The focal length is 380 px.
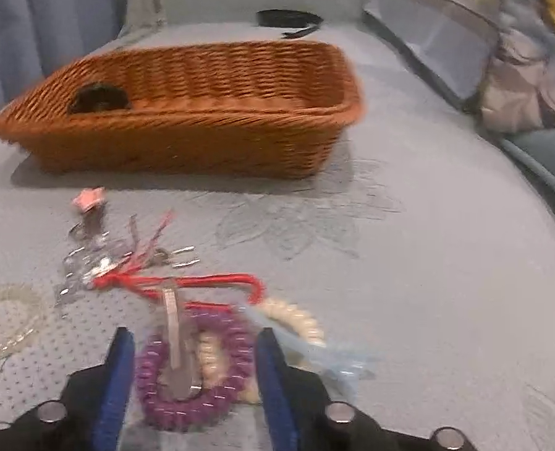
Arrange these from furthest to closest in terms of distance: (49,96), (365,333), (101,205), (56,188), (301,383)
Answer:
(49,96)
(56,188)
(101,205)
(365,333)
(301,383)

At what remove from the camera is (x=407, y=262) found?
218 millimetres

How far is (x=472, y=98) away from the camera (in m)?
0.452

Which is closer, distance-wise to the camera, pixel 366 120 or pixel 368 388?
pixel 368 388

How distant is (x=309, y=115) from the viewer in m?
0.219

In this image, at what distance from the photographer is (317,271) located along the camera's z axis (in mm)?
209

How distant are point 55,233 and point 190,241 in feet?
0.318

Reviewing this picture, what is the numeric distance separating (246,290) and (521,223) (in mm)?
238

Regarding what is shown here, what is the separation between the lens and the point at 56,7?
704 millimetres

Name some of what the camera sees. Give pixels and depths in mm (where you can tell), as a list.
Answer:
- purple coil bracelet (194,378)
- red cord charm (198,283)
- black bracelet (99,96)
- clear bead bracelet (7,320)
- wicker basket (186,138): 242 mm
- pink star clip (88,200): 235 mm

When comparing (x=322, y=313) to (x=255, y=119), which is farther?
(x=255, y=119)

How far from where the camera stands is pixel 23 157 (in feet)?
1.034

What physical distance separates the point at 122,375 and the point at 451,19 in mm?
667

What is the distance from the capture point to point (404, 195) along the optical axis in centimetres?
27.3

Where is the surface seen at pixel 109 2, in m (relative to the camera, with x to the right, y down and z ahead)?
(-0.496, -0.735, 0.990)

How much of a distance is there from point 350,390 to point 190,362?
7.0 cm

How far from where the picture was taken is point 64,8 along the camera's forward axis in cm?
73.0

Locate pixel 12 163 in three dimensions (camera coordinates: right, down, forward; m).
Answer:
(-0.260, -0.067, 0.309)
